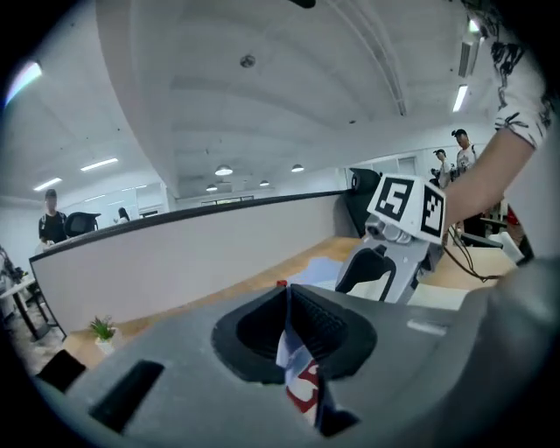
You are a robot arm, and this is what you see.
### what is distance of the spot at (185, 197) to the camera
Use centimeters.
around 512.1 centimeters

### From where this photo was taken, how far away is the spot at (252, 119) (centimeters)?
around 315.5 centimeters

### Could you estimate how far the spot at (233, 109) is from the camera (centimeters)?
around 261.8 centimeters

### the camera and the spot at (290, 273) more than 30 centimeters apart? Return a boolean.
true

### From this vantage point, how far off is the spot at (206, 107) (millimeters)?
around 2247 millimeters

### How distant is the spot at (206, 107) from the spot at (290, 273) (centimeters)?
around 385.5 centimeters

